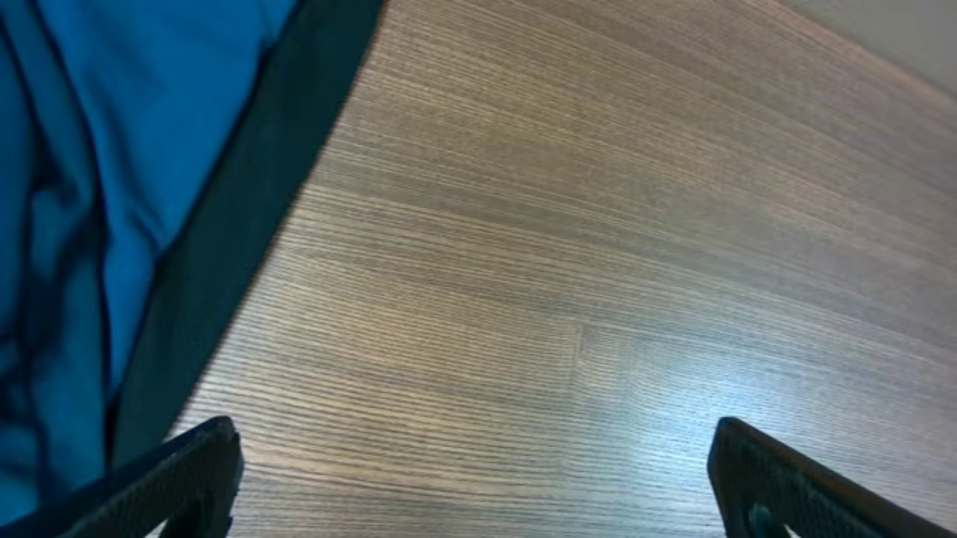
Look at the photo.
[request] Tell me the up/down offset of the dark blue cloth at pixel [127, 73] relative to the end effector's line of sight in the wrist image. Answer in a sentence.
[reply] The dark blue cloth at pixel [127, 73] is 5.7 centimetres up.
[request] Estimate the left/right move needed to align the gripper with the dark blue cloth at pixel [127, 73]. Tell me briefly.
[reply] Probably 14.8 centimetres left.
[request] depth from camera for the dark blue cloth at pixel [127, 73]
Tell me briefly.
[reply] Looks like 20.2 centimetres.
